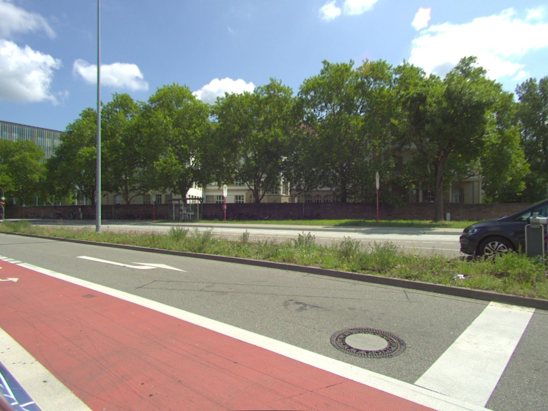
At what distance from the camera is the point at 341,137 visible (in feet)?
119

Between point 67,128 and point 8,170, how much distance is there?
101 feet

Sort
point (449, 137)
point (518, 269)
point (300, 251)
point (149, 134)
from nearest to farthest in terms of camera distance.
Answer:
point (518, 269) → point (300, 251) → point (449, 137) → point (149, 134)

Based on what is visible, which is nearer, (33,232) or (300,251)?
(300,251)

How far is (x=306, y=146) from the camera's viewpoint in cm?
4065

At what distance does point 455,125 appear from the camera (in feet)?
74.2

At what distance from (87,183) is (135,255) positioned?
4467 cm

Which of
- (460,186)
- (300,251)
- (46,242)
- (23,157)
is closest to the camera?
(300,251)

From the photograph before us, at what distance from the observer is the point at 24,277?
24.1 ft

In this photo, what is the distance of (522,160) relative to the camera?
36.9 meters

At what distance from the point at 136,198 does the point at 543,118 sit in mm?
67428

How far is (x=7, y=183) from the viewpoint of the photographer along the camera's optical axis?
62.3m

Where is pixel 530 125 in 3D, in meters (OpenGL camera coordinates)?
(39.61, 12.06, -53.19)

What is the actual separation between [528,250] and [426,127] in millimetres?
20448

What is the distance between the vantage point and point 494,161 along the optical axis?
3986 centimetres

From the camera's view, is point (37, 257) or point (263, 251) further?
point (37, 257)

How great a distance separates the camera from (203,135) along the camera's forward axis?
128 ft

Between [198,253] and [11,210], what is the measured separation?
76.2 meters

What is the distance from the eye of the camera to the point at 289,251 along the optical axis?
853 cm

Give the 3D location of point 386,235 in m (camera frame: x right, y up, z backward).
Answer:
(6.03, -1.59, -18.45)

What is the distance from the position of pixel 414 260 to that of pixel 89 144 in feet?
162

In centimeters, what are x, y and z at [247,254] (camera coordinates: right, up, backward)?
(-68, -123, -880)
